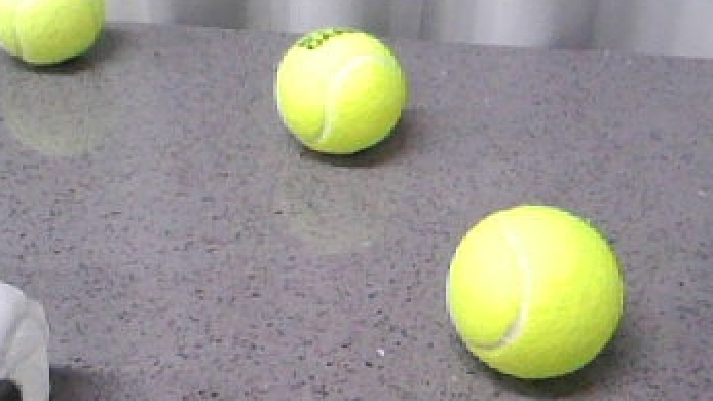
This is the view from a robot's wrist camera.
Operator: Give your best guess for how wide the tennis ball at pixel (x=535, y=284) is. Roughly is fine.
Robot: Around 3 in, I'd say.
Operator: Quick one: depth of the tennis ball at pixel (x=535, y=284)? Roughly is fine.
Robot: 15 in from the camera.
